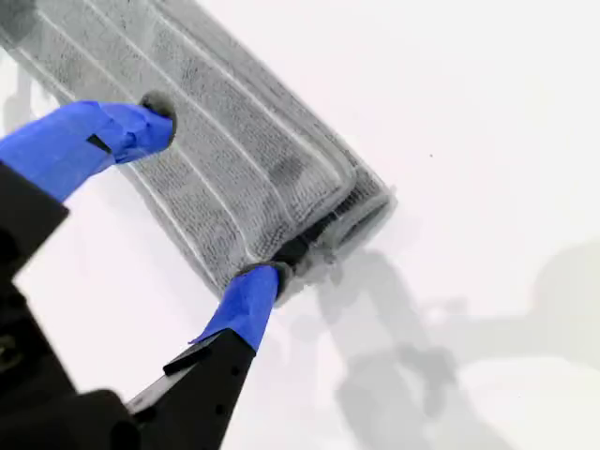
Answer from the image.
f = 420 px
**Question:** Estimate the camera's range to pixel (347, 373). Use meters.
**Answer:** about 0.211 meters

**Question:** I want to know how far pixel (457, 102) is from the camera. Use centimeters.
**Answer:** about 16.9 centimeters

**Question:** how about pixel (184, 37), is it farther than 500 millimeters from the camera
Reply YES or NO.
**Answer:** NO

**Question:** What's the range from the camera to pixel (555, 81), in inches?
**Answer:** about 6.0 inches

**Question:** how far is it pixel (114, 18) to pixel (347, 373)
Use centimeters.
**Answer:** about 23.6 centimeters

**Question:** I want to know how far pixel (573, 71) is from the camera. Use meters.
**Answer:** about 0.149 meters

